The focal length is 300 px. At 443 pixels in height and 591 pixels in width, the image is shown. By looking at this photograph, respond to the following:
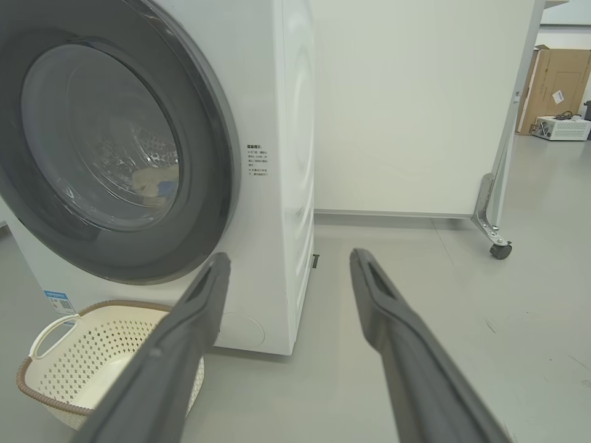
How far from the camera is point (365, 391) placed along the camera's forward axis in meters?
0.591

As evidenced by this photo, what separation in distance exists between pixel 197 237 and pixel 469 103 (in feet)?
3.103

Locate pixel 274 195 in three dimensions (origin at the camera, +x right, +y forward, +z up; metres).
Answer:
(-0.031, 0.461, 0.040)

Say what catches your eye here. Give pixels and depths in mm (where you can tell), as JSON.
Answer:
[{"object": "cream clothes", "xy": [148, 179]}, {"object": "cardboard box", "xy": [557, 87], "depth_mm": 2403}, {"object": "wheeled white partition", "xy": [409, 104], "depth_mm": 983}, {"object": "white washing machine", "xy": [292, 154]}, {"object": "basket", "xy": [40, 388]}]

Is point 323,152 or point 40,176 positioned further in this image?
point 323,152

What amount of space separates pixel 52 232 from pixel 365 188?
92.8cm

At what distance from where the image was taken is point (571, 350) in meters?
0.658

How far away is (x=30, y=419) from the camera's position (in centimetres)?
54.9

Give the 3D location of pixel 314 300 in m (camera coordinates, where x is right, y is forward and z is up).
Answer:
(0.050, 0.827, -0.214)

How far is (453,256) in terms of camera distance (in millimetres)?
1015

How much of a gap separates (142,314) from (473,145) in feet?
3.575

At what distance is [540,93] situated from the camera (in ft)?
8.005

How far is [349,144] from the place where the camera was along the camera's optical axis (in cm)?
106.4

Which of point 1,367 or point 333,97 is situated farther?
point 333,97

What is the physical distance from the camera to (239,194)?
0.470 meters

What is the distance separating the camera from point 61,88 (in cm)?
48.8

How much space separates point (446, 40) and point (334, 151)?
0.462 meters

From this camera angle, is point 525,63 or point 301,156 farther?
point 525,63
